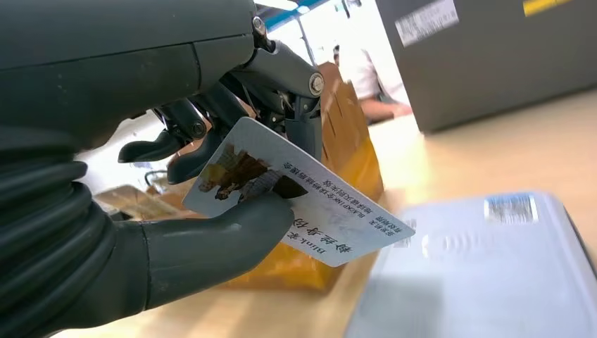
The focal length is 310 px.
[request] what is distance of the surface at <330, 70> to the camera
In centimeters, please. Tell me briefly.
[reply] 30.1 cm or so.
